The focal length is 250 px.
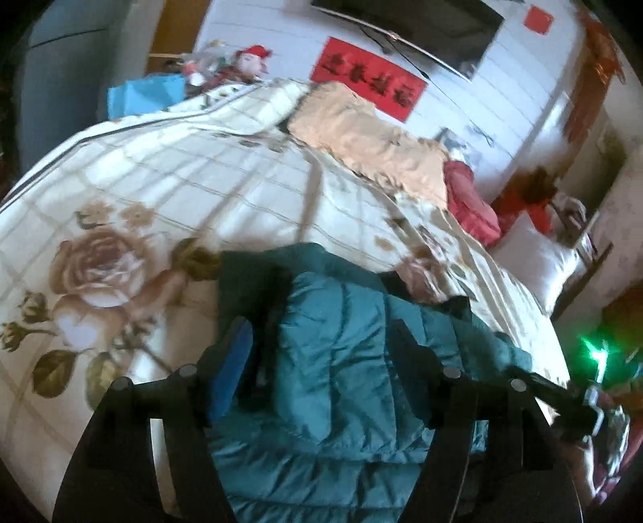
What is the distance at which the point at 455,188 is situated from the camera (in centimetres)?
88.3

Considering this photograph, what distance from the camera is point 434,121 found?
0.927 meters

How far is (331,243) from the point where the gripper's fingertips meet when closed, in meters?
0.246

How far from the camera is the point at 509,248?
81.8 cm

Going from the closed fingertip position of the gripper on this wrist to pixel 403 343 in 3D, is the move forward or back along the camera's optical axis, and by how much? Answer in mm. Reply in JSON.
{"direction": "back", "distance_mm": 37}

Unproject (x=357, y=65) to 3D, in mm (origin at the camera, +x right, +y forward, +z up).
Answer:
(175, 827, 871)

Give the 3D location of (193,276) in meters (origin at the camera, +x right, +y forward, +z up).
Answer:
(-0.133, 0.241, -0.014)

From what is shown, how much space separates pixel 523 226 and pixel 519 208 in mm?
196

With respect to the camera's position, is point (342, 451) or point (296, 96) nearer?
point (342, 451)

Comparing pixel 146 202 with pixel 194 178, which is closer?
pixel 146 202

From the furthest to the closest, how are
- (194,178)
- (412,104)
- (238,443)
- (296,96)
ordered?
1. (412,104)
2. (296,96)
3. (194,178)
4. (238,443)

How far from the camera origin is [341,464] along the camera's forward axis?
0.469 feet

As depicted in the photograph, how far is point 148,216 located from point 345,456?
0.345m

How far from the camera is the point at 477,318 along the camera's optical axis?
1.091ft

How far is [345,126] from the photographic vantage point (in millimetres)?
774

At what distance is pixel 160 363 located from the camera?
0.168 meters

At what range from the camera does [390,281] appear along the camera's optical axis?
0.312 m

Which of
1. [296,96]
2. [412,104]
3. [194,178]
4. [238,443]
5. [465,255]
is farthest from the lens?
[412,104]

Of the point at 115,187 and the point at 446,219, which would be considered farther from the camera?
the point at 446,219

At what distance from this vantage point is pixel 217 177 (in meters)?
0.382

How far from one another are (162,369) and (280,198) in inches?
12.52

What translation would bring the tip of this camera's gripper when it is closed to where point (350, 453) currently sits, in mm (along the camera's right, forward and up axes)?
(25, 16, -110)

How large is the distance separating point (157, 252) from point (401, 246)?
40.3 cm

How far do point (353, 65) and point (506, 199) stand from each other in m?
1.025

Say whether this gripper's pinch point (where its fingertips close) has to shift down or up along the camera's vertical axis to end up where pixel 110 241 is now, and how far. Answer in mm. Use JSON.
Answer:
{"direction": "up", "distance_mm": 61}

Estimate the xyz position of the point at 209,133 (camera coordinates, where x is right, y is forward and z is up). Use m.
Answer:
(-0.259, 0.493, 0.311)

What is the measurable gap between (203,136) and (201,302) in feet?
1.429
